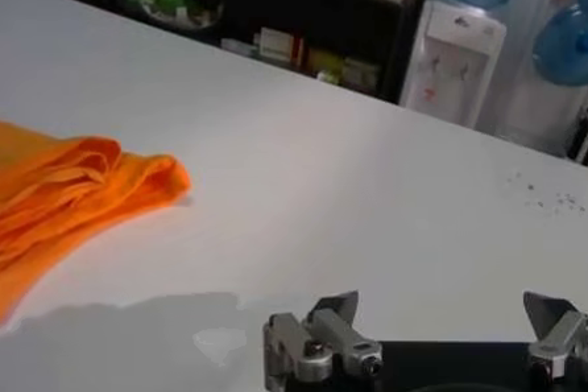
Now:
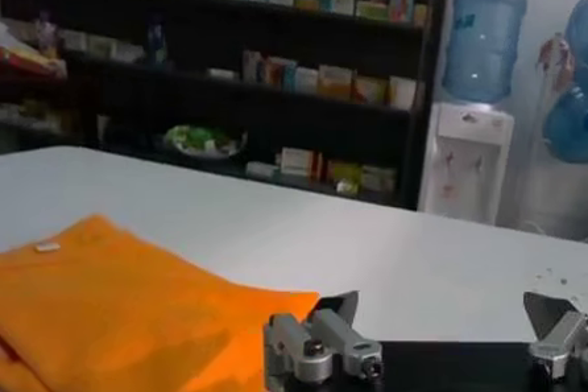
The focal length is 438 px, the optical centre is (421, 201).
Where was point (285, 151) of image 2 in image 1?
[264, 31]
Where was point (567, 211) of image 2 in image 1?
[543, 132]
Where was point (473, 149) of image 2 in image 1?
[461, 56]
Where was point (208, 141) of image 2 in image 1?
[180, 8]
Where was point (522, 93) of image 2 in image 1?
[520, 2]
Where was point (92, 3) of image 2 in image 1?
out of view
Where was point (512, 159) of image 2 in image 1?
[498, 71]
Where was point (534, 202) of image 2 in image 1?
[513, 119]
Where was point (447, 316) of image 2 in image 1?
[421, 204]
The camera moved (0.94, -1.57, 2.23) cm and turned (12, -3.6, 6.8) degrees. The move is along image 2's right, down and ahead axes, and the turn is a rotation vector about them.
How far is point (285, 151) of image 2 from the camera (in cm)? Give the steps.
Match in image 1: (264, 31)
Lens distortion: small
Without the rotation = (264, 31) rotated by (-12, 3.6, -6.8) degrees = (289, 149)
Shift in x = 289 - 285 = 4 px, too small to triangulate
Depth ~ 191.6 cm
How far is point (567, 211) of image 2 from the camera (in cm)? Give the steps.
Match in image 1: (543, 132)
Lens distortion: small
Without the rotation = (543, 132) rotated by (-12, 3.6, -6.8) degrees = (568, 208)
Shift in y = 208 - 211 = -3 px, too small to triangulate
Depth ~ 193.2 cm
